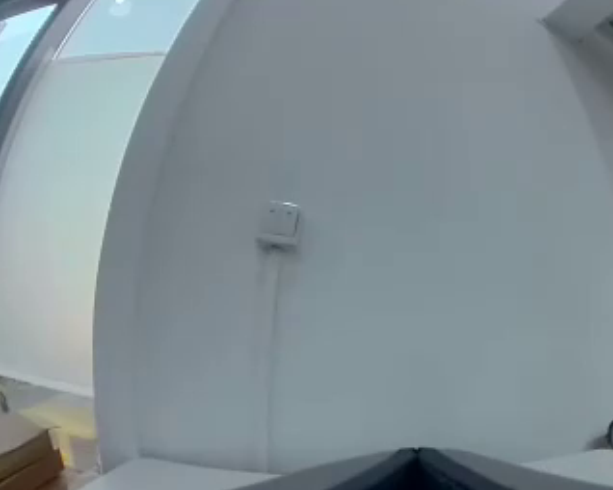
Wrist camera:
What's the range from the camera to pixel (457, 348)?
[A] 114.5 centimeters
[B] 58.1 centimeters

B

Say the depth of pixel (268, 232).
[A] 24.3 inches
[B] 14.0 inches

A

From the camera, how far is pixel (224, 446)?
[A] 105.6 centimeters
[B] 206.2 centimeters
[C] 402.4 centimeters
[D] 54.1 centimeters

D

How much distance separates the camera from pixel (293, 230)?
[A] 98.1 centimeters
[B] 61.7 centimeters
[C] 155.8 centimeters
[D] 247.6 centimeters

B

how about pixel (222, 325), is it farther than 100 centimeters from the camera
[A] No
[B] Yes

A

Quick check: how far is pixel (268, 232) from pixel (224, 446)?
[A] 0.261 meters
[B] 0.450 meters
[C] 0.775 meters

B

